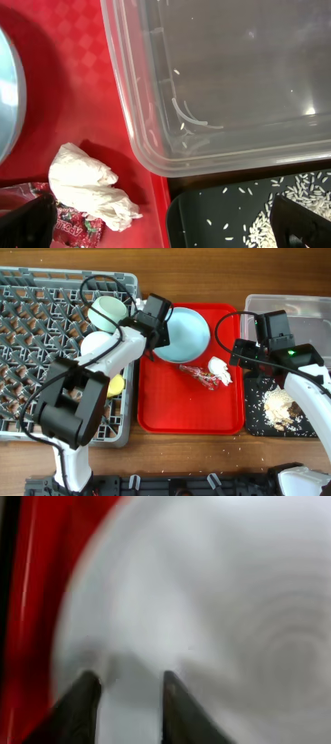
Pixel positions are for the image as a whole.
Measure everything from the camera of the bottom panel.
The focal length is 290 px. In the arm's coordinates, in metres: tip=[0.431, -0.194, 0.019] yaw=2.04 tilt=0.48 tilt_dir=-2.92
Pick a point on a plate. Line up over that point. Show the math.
Plate: at (249, 581)
Going straight down, the gripper lands at: (122, 670)
Error right in the image ≈ 0.051 m
Error up in the image ≈ 0.035 m
Image right, in the arm's axes = (cos(yaw), sin(yaw)) = (cos(2.04), sin(2.04)) = (-0.452, 0.892)
Image up, in the arm's axes = (-sin(yaw), cos(yaw)) = (-0.892, -0.452)
Move = error right · image right + error up · image up = 0.051 · (-0.452, 0.892) + 0.035 · (-0.892, -0.452) = (-0.054, 0.030) m
New position = tip + move = (0.431, -0.194) + (-0.054, 0.030) = (0.377, -0.164) m
Length of the move = √((-0.054)² + 0.030²) = 0.062 m
Lined up before the move (within 0.02 m)? 0.062 ≥ 0.02, so no
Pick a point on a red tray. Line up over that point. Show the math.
Red tray: at (35, 508)
Going straight down, the gripper lands at: (122, 670)
Error right in the image ≈ -0.032 m
Error up in the image ≈ 0.060 m
Image right, in the arm's axes = (cos(yaw), sin(yaw)) = (cos(2.04), sin(2.04)) = (-0.452, 0.892)
Image up, in the arm's axes = (-sin(yaw), cos(yaw)) = (-0.892, -0.452)
Move = error right · image right + error up · image up = -0.032 · (-0.452, 0.892) + 0.060 · (-0.892, -0.452) = (-0.039, -0.056) m
New position = tip + move = (0.431, -0.194) + (-0.039, -0.056) = (0.392, -0.250) m
Length of the move = √((-0.039)² + (-0.056)²) = 0.068 m
Lined up before the move (within 0.02 m)? 0.068 ≥ 0.02, so no
